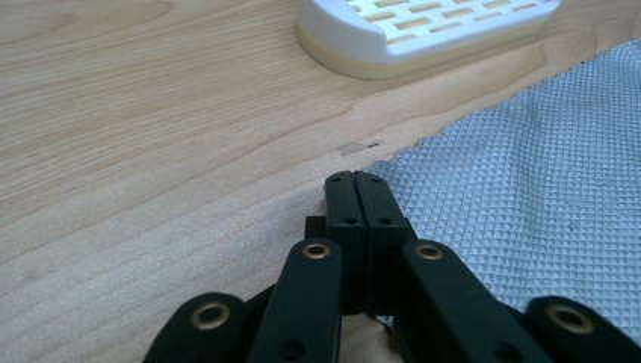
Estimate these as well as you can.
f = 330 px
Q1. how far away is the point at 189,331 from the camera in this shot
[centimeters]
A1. 5.3 centimeters

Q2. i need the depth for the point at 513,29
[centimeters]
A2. 17.6 centimeters

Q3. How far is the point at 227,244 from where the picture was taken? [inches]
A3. 4.0 inches

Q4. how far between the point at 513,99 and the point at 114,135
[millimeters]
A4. 176 millimeters

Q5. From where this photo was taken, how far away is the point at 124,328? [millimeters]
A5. 86 millimeters

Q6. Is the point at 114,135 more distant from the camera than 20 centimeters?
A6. No

